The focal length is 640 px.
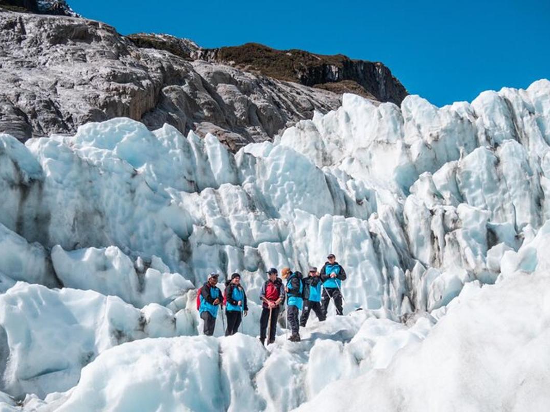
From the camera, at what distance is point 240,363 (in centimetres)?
1080

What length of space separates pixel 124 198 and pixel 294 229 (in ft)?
20.6

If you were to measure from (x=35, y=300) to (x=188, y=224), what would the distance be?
8.29 m

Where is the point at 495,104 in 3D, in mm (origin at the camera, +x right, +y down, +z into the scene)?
(12286, -5683, 35484)

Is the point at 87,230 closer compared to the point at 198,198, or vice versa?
the point at 87,230

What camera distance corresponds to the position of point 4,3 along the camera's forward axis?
199ft

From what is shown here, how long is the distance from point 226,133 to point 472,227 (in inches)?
814

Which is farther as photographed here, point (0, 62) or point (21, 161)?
point (0, 62)

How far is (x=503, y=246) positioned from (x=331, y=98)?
142 feet

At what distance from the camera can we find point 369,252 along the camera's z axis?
22473 millimetres

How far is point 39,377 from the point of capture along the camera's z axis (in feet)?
43.1

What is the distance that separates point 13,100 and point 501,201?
25624 mm

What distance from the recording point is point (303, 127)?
35.6 m

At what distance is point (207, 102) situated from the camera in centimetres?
4462

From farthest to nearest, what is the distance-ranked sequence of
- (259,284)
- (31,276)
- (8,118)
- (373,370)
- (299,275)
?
(8,118) → (259,284) → (31,276) → (299,275) → (373,370)

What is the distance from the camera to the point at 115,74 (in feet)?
127

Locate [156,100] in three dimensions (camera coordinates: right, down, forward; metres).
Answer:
(-7.62, -6.78, 40.83)

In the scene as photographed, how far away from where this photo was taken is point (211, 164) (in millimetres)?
25231

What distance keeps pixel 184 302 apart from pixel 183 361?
705 cm

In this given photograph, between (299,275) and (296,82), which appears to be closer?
(299,275)

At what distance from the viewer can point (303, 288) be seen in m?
13.6

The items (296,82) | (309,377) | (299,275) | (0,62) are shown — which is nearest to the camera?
(309,377)

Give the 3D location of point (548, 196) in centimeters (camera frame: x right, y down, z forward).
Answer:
(1221, -40, 2842)
